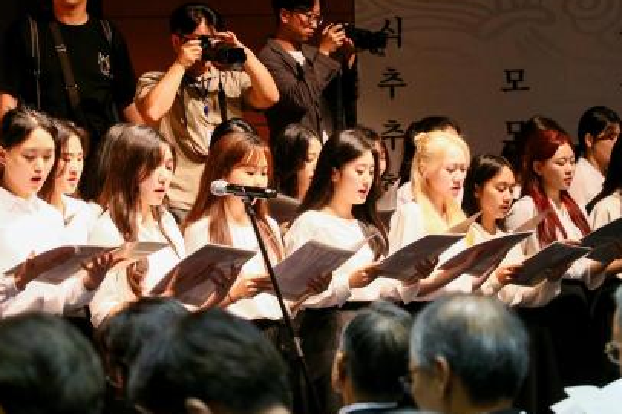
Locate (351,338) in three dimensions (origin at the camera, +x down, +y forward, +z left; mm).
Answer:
(266, 6598, -83)

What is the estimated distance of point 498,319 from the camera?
569cm

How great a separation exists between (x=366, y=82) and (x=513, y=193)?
153 inches

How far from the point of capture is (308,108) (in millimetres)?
13658

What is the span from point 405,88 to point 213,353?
40.4ft

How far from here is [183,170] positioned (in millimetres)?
13260

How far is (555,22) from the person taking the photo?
1743cm

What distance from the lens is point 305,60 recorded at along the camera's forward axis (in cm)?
1386

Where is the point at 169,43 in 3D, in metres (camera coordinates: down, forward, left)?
(-0.86, 17.07, 0.75)

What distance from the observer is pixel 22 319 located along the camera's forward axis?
4.66 meters

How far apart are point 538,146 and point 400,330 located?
665 centimetres

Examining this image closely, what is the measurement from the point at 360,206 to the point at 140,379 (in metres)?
6.78

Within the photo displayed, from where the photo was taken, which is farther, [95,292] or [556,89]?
[556,89]

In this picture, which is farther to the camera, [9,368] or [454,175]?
[454,175]

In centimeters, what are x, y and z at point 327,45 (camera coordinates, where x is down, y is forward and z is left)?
(-70, 1414, -7)

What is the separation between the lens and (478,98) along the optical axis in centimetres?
1730

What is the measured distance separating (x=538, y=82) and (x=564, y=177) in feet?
14.2

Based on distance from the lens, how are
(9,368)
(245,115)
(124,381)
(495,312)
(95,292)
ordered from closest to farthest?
(9,368) → (495,312) → (124,381) → (95,292) → (245,115)

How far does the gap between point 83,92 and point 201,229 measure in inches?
84.5

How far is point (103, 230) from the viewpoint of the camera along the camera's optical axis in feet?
34.7

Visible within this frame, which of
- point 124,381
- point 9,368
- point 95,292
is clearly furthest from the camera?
point 95,292

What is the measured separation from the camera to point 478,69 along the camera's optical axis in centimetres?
1736

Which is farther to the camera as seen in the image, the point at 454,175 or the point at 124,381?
the point at 454,175
